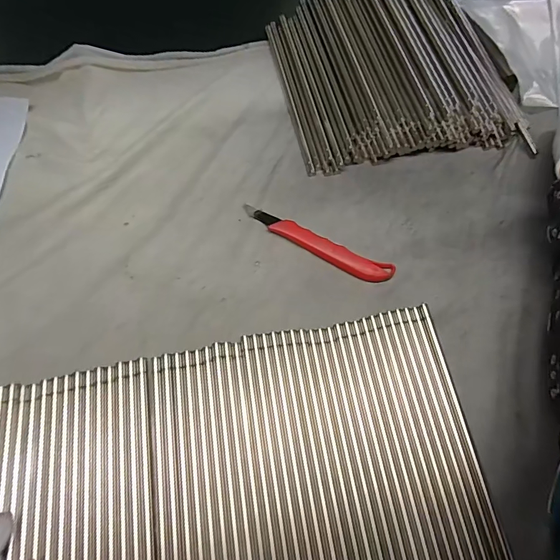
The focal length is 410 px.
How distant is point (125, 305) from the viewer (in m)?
0.371

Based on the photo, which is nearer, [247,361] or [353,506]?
[353,506]

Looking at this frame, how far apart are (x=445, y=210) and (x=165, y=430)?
32.3 centimetres

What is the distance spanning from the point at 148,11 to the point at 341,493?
0.756 meters

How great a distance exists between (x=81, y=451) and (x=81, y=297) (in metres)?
0.122

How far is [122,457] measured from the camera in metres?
0.328

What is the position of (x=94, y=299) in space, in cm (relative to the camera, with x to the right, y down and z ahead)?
(-15.7, 1.5, 37.3)

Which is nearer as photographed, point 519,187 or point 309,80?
point 519,187

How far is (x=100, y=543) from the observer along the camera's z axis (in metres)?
0.307

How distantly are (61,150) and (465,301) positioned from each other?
1.408ft

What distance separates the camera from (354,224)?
15.68 inches

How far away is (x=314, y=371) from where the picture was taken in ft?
1.132

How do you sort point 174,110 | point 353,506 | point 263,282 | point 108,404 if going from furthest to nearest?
point 174,110, point 263,282, point 108,404, point 353,506

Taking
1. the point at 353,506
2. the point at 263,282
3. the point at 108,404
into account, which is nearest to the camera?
the point at 353,506

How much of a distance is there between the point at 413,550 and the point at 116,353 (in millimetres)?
267

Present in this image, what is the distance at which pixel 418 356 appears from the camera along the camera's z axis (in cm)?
34.4

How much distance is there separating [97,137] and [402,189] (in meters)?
0.325

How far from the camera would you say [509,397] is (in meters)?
0.333

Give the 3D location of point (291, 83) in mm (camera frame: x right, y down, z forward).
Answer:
(15, -231, 460)

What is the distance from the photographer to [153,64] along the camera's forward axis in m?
0.472

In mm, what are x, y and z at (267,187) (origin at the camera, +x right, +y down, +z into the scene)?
(-11, -97, 417)

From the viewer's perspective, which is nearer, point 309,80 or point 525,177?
point 525,177

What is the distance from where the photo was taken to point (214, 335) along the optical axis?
36.0 cm
